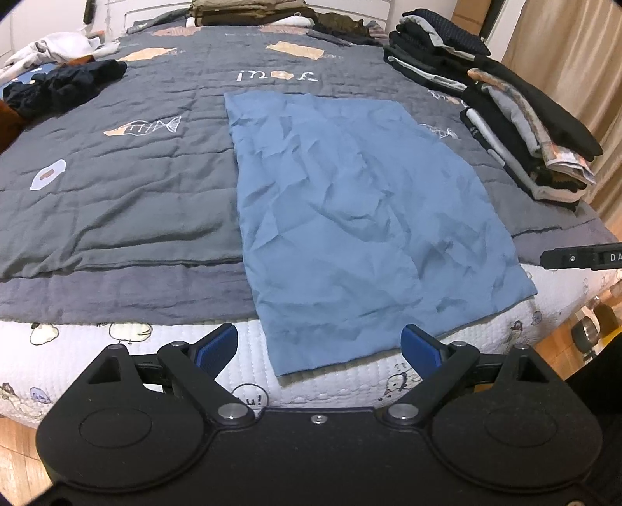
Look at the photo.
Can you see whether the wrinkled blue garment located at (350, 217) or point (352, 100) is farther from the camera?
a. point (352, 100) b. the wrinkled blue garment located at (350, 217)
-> a
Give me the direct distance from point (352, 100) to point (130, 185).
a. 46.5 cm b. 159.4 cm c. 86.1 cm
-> a
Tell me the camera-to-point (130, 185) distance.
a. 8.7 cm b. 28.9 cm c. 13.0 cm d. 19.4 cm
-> b
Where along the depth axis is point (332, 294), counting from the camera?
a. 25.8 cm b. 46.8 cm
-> a
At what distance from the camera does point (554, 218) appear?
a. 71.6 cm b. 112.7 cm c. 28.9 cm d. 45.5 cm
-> d
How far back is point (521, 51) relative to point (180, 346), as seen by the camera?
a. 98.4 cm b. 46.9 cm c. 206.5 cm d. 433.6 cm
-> a
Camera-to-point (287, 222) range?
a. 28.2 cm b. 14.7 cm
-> a
